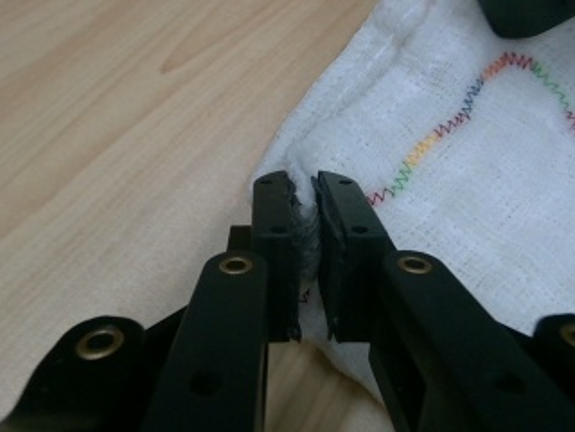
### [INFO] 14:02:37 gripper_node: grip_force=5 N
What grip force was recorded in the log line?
5 N

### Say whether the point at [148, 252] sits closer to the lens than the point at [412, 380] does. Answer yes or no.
No

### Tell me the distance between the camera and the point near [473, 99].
4.7 inches

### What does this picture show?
A black two-fingered gripper is pinching the edge of a white cloth with colourful zigzag stitching, on a light wood-grain surface.

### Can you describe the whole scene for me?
A black gripper with brass-coloured rings at its joints reaches up from the bottom of the view and holds a fold of white woven cloth between its jaws. The cloth has a wavy zigzag line of multicoloured stitching and lies on a pale wood-grain surface. Part of another dark object pokes in at the top right.

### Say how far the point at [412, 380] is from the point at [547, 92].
4.1 inches

